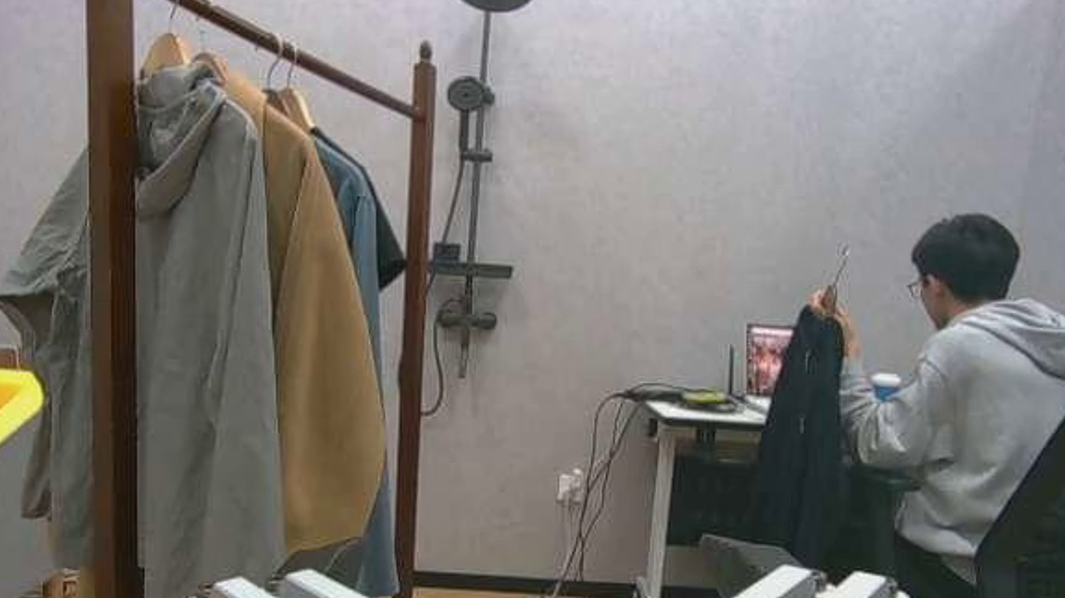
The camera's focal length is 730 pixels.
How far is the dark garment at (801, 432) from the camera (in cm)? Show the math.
True span: about 18.7 cm
Endpoints: (764, 428), (845, 437)
Span in pixels = sqrt((845 - 764)^2 + (437 - 428)^2) = 81 px
Distance from the camera = focal length * true span / span in pixels = 730 * 18.7 / 81 = 168.5 cm
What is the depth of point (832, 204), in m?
2.389
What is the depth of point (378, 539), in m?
1.066
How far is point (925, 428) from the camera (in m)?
1.493
